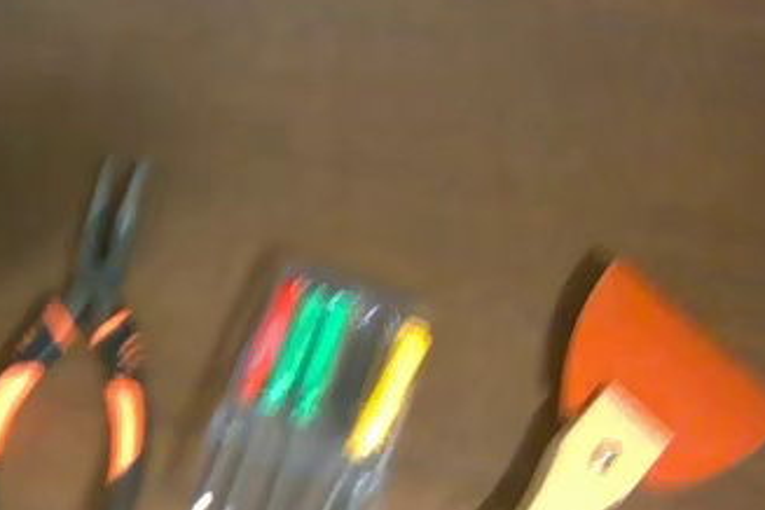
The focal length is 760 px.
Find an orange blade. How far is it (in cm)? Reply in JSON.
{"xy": [642, 347], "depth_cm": 32.8}
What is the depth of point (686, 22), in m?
0.408
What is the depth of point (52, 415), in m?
0.311
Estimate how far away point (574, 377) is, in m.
0.322
